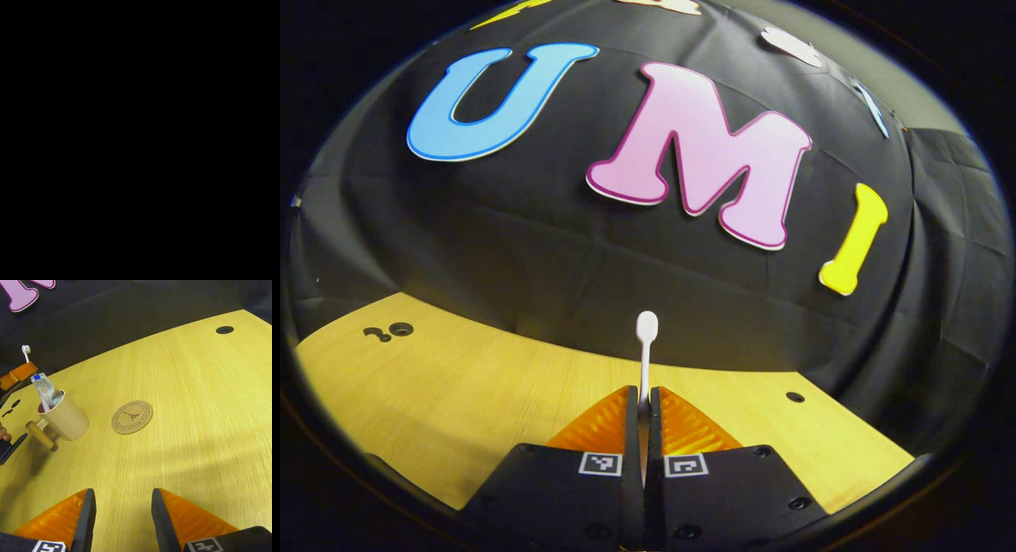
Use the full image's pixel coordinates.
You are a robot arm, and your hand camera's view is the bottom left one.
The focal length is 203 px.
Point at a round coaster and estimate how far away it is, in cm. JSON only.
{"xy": [131, 417], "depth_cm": 39.4}
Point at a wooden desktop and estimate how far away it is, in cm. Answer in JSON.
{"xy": [250, 424], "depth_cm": 25.3}
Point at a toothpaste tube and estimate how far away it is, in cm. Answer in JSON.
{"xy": [43, 387], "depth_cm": 36.5}
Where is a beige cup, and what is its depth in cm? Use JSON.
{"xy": [64, 416], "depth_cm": 39.3}
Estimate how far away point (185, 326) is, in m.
0.602
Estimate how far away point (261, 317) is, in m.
0.499
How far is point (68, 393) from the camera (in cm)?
61.1
